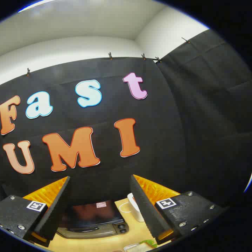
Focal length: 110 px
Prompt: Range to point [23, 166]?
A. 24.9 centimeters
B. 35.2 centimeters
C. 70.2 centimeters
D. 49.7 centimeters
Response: D

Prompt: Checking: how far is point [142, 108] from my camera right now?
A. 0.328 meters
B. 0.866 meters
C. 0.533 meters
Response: B

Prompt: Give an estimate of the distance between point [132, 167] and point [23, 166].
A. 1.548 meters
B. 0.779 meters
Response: B

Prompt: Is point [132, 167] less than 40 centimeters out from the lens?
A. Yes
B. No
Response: B

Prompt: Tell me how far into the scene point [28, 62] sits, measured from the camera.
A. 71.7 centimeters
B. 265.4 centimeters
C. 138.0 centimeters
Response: A

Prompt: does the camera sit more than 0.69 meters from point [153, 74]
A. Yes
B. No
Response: A

